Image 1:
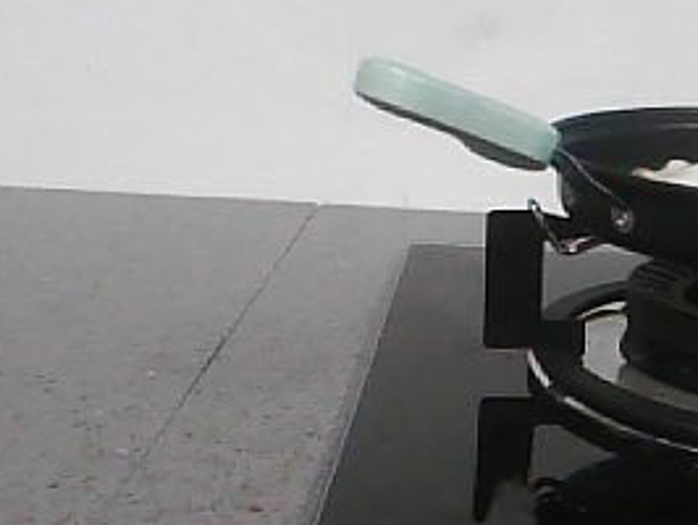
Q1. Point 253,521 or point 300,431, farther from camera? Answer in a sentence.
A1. When point 253,521 and point 300,431 are compared by camera distance, the farther is point 300,431.

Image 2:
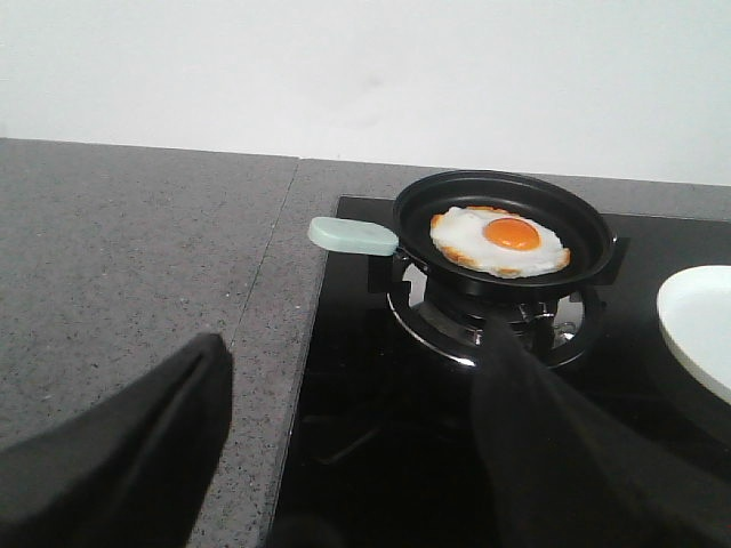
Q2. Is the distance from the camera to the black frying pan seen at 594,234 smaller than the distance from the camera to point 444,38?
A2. yes

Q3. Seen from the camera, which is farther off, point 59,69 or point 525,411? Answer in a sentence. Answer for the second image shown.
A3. When point 59,69 and point 525,411 are compared by camera distance, the farther is point 59,69.

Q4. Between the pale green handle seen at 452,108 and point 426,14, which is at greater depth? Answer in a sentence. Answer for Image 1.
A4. Comparing point 426,14 and the pale green handle seen at 452,108, the more distant object is point 426,14.

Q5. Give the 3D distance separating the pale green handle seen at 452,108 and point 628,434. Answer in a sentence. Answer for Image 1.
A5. The straight-line distance between the pale green handle seen at 452,108 and point 628,434 is 12.2 centimeters.

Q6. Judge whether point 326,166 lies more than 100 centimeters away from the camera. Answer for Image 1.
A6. no

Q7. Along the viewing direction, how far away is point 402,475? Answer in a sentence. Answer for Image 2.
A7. The camera is separated from point 402,475 by 34.3 centimeters.

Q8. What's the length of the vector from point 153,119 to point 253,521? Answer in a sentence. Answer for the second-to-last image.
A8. The estimated distance from point 253,521 to point 153,119 is 41.9 centimeters.

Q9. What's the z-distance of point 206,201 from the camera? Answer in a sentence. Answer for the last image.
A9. The distance from the camera to point 206,201 is 61.6 centimeters.

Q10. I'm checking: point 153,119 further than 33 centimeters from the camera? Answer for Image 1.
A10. yes

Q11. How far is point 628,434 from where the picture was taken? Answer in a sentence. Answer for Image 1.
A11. The depth of point 628,434 is 40.2 centimeters.

